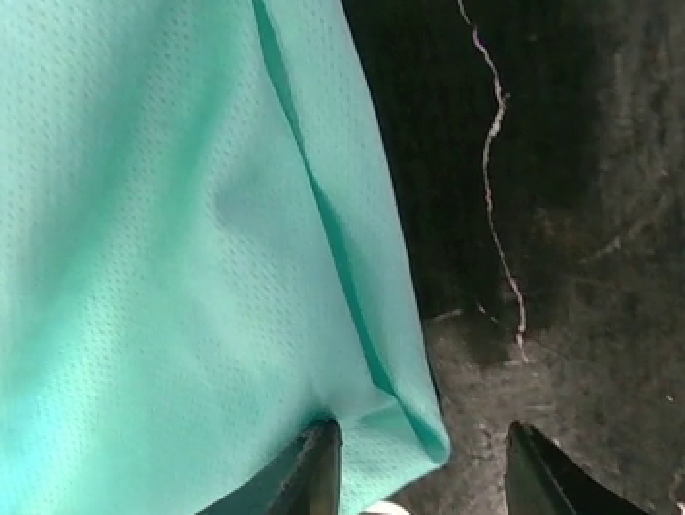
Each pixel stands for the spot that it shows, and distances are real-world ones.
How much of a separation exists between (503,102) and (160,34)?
2.38 inches

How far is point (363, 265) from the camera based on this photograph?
13.5 centimetres

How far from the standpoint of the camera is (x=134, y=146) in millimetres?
123

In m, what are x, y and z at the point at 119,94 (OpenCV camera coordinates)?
(-0.032, -0.023, 0.118)

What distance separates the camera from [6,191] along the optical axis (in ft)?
0.396

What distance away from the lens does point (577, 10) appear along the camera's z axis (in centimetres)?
13.4

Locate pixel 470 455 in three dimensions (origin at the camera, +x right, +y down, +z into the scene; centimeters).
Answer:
(3.0, 4.6, 17.1)

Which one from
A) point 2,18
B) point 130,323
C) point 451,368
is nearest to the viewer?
point 2,18

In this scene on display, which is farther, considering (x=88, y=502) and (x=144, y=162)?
(x=88, y=502)

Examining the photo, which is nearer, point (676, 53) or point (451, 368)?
point (676, 53)

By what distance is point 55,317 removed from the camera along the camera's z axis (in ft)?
0.435

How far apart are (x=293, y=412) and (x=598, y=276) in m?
0.067

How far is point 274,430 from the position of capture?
5.52 inches

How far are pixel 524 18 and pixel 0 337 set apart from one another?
104 millimetres

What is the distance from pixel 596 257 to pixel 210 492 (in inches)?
3.52

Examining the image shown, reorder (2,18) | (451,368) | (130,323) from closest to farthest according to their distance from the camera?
(2,18) < (130,323) < (451,368)

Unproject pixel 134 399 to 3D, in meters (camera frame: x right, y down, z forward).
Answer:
(-0.037, 0.025, 0.138)

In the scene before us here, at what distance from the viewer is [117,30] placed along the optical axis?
0.372 feet

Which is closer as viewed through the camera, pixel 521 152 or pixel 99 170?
pixel 99 170

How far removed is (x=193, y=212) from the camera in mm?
126

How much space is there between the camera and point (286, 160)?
0.128 meters

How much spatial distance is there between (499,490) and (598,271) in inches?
2.36

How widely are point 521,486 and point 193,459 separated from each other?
61 mm
